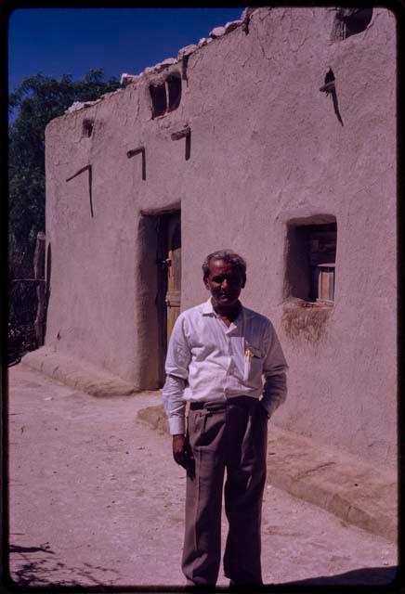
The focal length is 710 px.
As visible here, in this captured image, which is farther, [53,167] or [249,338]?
[53,167]

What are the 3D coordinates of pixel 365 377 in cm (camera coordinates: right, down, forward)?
(108, 53, 471)

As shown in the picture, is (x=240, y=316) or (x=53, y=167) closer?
(x=240, y=316)

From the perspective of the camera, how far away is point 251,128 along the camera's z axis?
6035 mm

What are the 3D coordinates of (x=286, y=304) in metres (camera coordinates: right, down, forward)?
(0.66, 0.06, 5.64)

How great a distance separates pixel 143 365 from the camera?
8.17m

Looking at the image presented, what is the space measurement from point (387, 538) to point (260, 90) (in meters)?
3.69

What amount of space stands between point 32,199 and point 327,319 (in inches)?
623

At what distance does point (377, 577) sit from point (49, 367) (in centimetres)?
697

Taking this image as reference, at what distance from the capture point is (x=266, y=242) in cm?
583

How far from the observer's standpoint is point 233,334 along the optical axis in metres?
3.09

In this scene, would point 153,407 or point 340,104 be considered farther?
point 153,407

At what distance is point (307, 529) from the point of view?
4094mm

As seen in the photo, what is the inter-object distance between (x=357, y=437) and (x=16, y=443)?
10.00ft

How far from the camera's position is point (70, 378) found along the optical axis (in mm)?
8914

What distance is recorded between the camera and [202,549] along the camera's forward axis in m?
3.01

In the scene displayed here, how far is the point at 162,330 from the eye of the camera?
8.30 m

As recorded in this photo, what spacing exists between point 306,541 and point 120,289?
17.0ft

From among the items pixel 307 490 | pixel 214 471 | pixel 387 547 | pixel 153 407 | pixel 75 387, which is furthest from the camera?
pixel 75 387

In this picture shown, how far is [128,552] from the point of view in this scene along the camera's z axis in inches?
151

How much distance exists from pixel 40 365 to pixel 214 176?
188 inches

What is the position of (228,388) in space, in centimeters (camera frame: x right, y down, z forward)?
(11, 39, 301)

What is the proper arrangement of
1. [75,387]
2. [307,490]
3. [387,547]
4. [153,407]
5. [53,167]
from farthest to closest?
[53,167]
[75,387]
[153,407]
[307,490]
[387,547]
